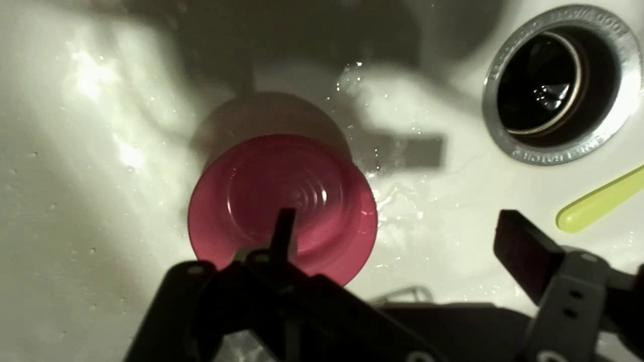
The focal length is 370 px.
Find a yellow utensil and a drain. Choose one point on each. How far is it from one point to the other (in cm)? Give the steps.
Yellow utensil: pixel (604, 201), depth ≈ 28.5 cm
Drain: pixel (533, 150), depth ≈ 28.0 cm
Difference in the image plane ≈ 6.9 cm
Depth difference = 28.5 - 28.0 = 0.5 cm
Straight-line distance = √(difference in the image plane² + depth difference²) = √(6.9² + 0.5²) = 6.9 cm
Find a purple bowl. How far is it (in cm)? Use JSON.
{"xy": [317, 211], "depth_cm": 25.4}
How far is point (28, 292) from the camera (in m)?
0.251
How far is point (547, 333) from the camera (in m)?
0.075
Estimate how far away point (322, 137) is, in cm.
26.6
